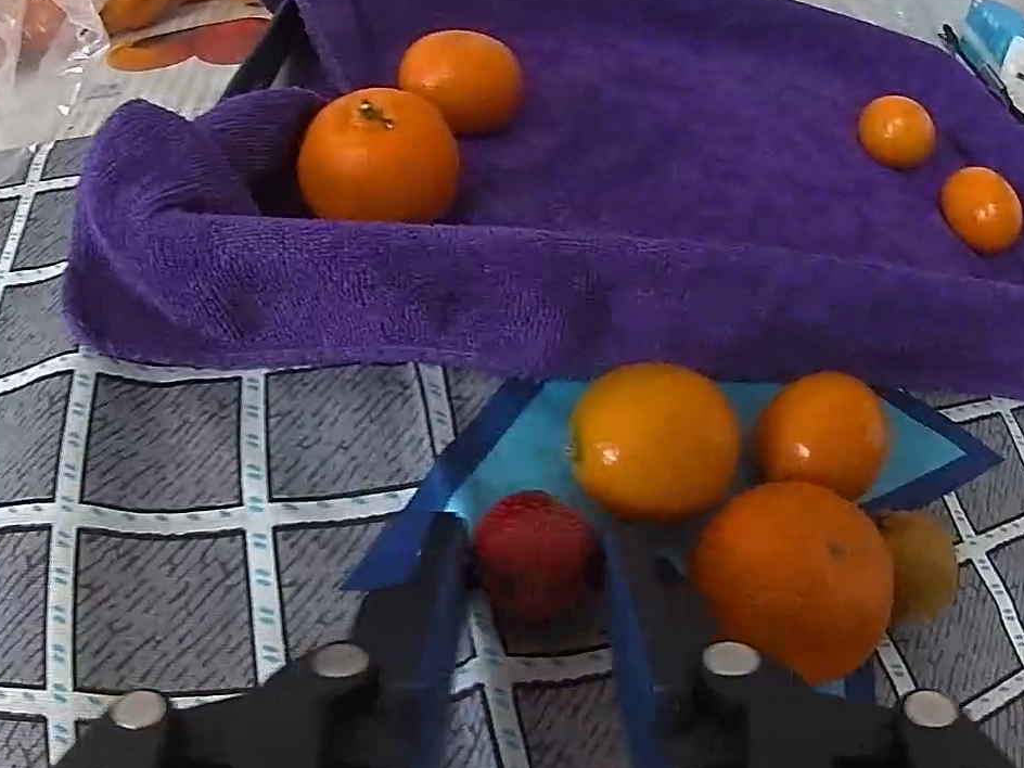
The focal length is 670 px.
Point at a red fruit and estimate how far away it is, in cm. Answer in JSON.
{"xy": [536, 552], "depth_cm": 11.3}
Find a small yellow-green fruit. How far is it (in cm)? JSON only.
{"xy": [921, 566], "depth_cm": 11.8}
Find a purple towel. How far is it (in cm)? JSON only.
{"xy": [651, 217], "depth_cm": 19.5}
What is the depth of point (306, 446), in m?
0.136
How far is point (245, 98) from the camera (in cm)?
15.2
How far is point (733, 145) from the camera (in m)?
0.231
